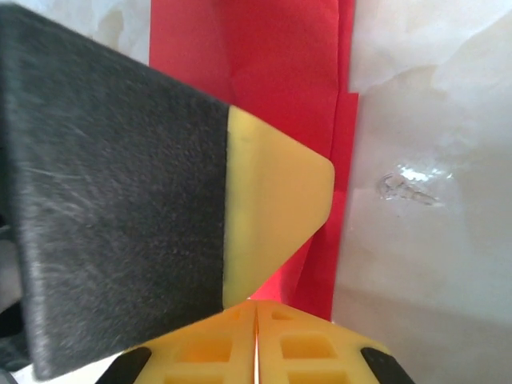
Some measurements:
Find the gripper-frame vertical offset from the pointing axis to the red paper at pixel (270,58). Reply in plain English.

Go 6.8 cm up.

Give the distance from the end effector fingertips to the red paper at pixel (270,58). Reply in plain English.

approx 8.2 cm

